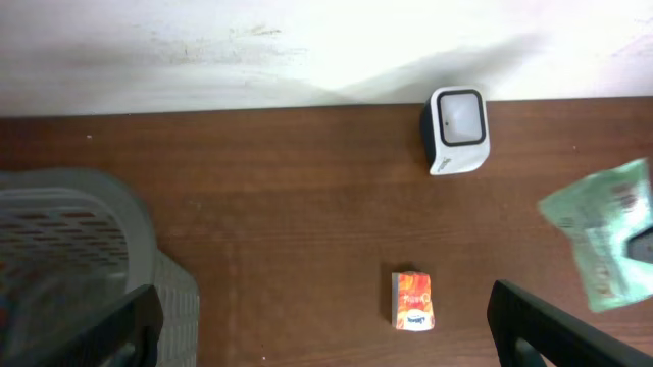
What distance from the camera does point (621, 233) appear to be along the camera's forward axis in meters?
0.259

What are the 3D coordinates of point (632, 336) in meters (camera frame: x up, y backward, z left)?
(-0.227, -0.488, -0.452)

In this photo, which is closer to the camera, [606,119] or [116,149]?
[116,149]

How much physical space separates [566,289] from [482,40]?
400mm

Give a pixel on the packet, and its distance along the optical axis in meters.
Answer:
[602, 234], 0.264 meters

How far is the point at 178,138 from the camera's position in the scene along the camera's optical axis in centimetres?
56.1

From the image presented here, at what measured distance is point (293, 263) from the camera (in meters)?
0.499

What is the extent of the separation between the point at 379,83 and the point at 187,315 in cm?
44.1

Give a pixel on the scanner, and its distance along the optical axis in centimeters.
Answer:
[458, 128], 51.3 centimeters

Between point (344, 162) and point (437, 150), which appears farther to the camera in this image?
point (344, 162)

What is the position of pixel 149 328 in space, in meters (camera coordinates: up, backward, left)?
(-0.039, -0.089, 0.048)

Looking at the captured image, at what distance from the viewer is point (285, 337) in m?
0.462

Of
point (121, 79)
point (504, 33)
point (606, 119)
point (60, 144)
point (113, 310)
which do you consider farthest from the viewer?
point (606, 119)

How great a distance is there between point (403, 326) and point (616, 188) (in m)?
0.301

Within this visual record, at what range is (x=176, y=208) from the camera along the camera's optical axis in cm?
51.9

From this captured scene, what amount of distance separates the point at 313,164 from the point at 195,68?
0.758 feet

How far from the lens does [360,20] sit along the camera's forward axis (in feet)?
1.393

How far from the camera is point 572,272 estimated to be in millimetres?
517

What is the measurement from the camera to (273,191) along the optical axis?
538mm
